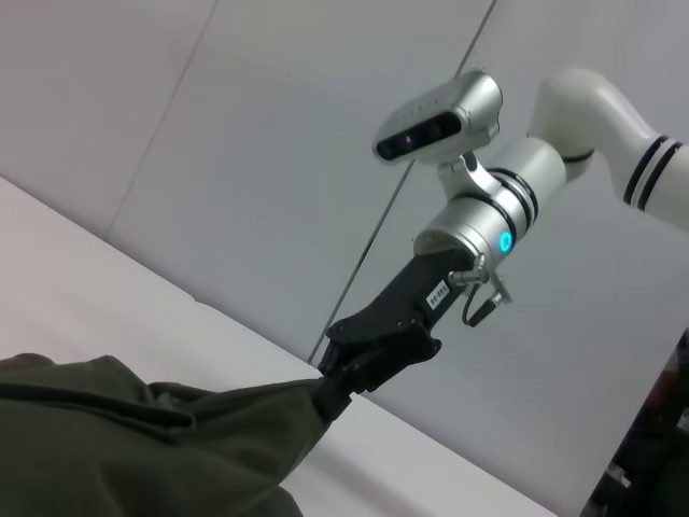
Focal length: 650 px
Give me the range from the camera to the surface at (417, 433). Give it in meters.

Approximately 0.870 m

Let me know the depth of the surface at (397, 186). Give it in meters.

Approximately 0.905 m

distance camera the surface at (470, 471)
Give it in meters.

Approximately 0.824 m

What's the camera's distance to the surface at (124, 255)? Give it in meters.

Approximately 1.027 m

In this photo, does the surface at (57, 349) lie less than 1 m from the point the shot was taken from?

Yes

